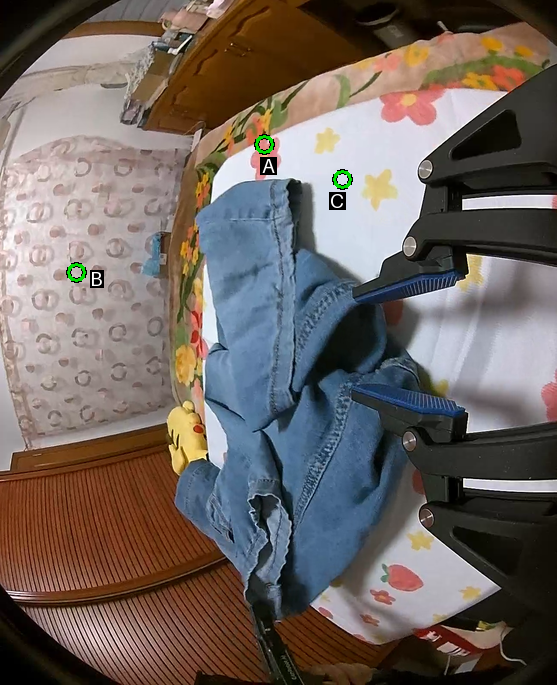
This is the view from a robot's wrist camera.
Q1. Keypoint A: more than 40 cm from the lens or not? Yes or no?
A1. no

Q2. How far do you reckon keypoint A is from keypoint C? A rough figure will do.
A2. around 14 cm

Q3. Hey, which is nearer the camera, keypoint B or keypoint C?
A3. keypoint C

